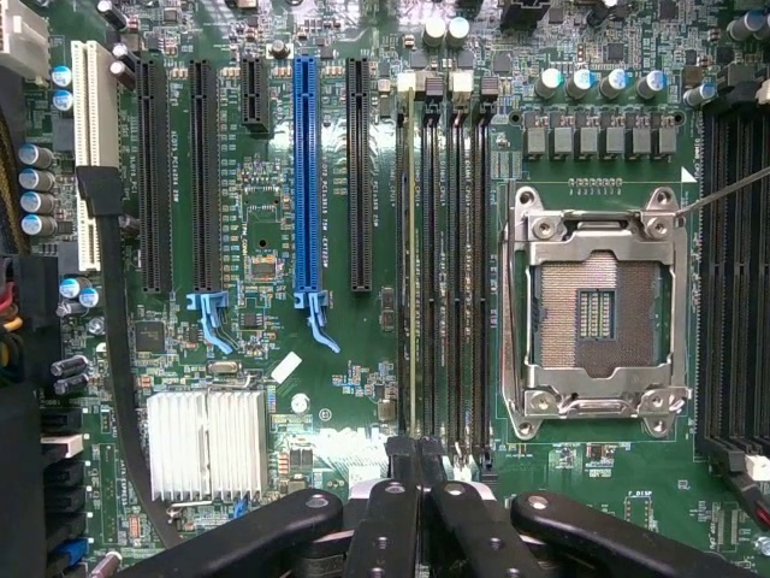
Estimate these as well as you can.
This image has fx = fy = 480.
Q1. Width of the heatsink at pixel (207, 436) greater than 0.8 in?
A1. Yes

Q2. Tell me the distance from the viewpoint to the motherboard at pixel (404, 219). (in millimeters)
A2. It's 193 mm away.

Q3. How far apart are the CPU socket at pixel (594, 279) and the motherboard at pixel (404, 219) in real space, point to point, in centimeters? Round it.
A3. ~8 cm

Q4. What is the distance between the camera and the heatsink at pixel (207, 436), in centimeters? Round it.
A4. It's about 19 cm away.

